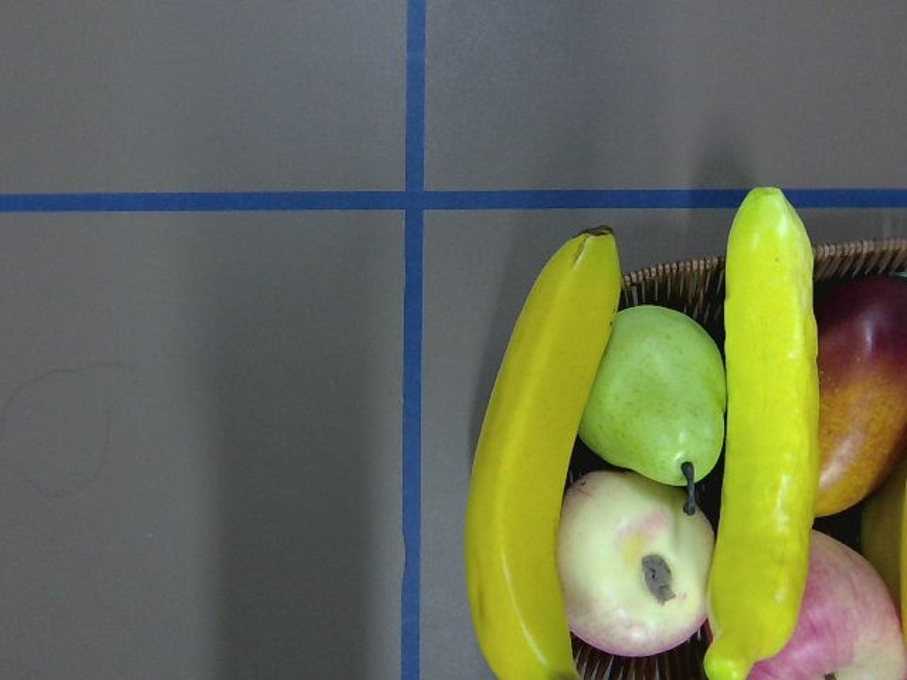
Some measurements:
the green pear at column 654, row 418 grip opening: 0.055 m
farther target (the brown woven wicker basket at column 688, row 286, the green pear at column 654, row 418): The brown woven wicker basket
